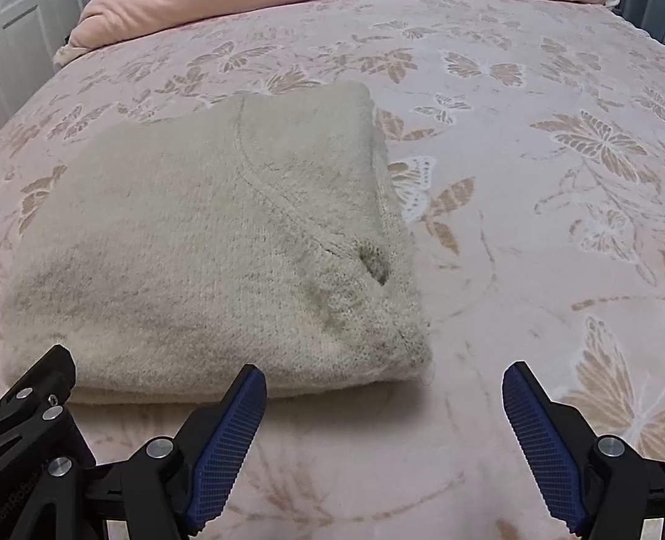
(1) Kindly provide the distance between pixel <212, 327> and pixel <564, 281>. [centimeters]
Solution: 21.4
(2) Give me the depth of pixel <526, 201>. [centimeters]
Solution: 27.0
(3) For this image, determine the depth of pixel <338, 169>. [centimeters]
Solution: 20.6
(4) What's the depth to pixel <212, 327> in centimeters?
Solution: 15.8
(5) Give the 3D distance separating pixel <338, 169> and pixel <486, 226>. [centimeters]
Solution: 12.0
